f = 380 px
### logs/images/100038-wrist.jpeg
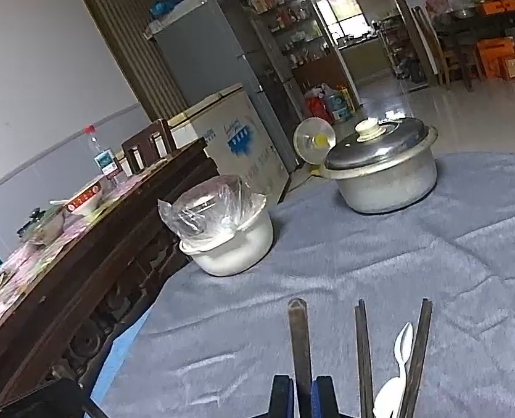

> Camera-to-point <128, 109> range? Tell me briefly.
Around 2.53 meters.
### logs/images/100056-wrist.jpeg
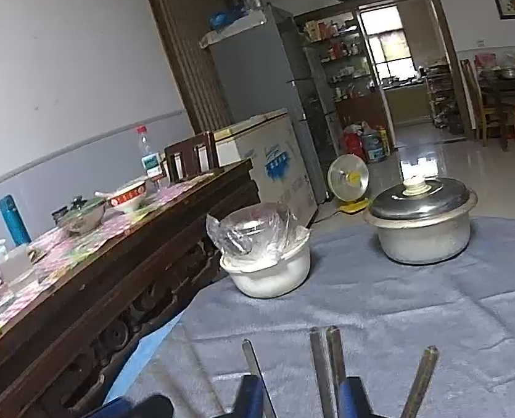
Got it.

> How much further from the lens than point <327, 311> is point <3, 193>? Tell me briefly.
Roughly 0.80 meters farther from the camera.
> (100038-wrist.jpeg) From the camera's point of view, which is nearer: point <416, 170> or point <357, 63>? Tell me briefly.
Closer: point <416, 170>
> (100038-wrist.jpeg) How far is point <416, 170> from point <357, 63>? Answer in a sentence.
It comes to 4.71 meters.
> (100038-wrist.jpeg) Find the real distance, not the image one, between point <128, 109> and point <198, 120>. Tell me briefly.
~0.85 meters
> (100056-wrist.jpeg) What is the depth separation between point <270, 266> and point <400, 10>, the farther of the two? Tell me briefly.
Close to 3.47 meters.
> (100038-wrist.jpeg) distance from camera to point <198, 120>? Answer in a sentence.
The depth is 1.98 meters.
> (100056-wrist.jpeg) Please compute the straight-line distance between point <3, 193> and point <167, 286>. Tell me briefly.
Roughly 1.13 meters in a straight line.
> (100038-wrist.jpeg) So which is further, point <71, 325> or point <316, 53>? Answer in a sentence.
Point <316, 53>, it's more distant.
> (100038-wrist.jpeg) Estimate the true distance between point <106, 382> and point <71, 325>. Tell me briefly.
0.12 meters or so.
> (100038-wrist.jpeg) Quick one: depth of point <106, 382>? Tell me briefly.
Maybe 0.56 meters.
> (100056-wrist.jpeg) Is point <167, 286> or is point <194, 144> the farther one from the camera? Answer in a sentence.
Point <194, 144> sits farther back.
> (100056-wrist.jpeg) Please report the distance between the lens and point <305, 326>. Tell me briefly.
Looks like 0.58 meters.
